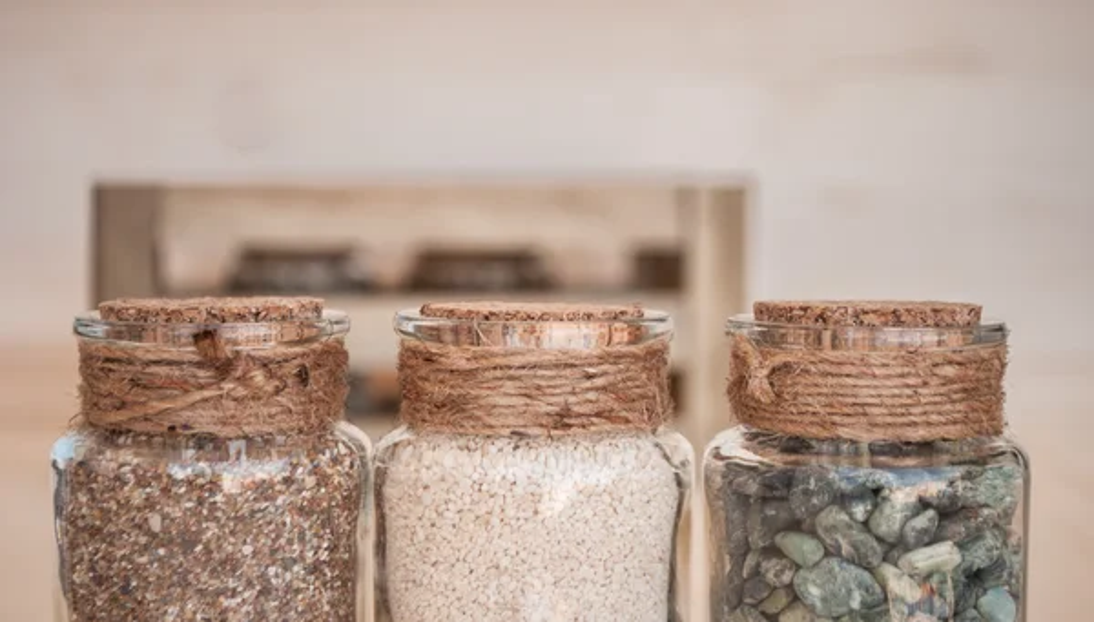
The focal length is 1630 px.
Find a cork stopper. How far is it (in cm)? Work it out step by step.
Pixel: (870, 314)
Edges: (753, 311), (980, 316)
Span in pixels = sqrt((980 - 753)**2 + (316 - 311)**2) = 227 px
Actual span ~ 4.3 cm
Distance from the camera = focal length * actual span / span in pixels = 1630 * 4.3 / 227 = 30.9 cm
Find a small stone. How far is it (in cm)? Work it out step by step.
Pixel: (994, 489)
Edges: (959, 497), (1021, 484)
Span in pixels = sqrt((1021 - 959)**2 + (497 - 484)**2) = 63 px
Actual span ~ 1.2 cm
Distance from the camera = focal length * actual span / span in pixels = 1630 * 1.2 / 63 = 31.0 cm
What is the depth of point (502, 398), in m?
0.31
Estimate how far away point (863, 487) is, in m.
0.30
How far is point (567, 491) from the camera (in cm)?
30.3
